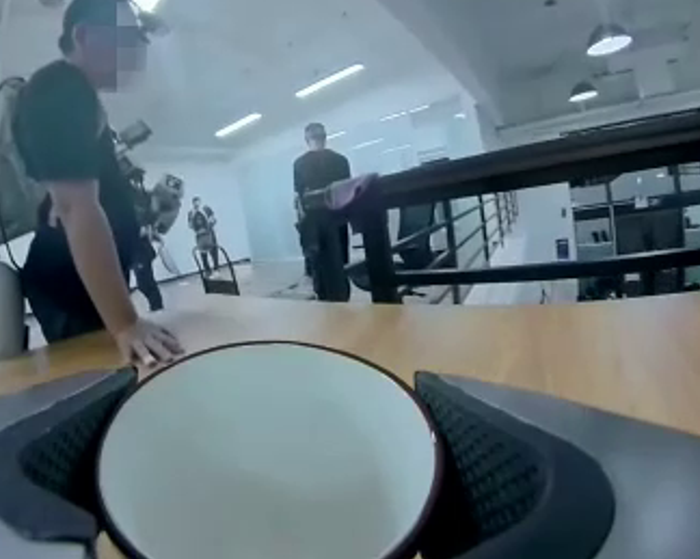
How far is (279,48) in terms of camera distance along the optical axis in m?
3.895

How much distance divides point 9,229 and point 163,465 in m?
0.774

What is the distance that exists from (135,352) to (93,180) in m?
0.346

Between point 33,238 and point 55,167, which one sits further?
point 33,238

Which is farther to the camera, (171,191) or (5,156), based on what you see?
(171,191)

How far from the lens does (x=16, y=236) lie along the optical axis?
18.37 inches

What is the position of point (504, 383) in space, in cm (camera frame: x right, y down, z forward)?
(16.6, 11.3, 34.9)

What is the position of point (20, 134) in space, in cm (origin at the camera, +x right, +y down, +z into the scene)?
(-62.9, -26.1, 38.5)

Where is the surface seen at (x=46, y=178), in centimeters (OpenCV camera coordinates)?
(-55.8, -17.1, 41.9)

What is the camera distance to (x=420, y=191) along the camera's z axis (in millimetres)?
716

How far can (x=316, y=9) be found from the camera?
3.269 metres

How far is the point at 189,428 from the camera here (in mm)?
77

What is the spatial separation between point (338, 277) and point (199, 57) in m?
4.428

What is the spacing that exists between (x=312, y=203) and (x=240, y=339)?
1.385 feet

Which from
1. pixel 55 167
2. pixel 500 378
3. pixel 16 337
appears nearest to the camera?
pixel 500 378

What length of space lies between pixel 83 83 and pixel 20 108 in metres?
0.144

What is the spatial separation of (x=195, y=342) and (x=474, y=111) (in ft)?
17.291

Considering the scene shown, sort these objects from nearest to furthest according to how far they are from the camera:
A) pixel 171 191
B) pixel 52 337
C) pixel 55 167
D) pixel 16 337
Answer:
1. pixel 55 167
2. pixel 16 337
3. pixel 52 337
4. pixel 171 191

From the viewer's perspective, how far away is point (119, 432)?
68mm

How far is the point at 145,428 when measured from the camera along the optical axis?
0.236 feet

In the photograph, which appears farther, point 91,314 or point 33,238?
point 91,314

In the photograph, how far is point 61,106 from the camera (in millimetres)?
403

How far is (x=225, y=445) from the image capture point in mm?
78
